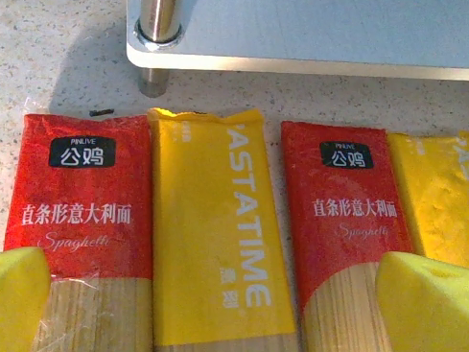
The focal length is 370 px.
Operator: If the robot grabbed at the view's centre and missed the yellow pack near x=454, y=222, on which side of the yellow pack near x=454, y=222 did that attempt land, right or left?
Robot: left
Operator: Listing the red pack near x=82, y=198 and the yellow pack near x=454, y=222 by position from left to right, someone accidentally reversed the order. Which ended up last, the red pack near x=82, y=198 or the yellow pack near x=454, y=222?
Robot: the red pack
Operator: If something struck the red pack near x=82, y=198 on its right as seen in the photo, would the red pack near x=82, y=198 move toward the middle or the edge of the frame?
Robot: the edge
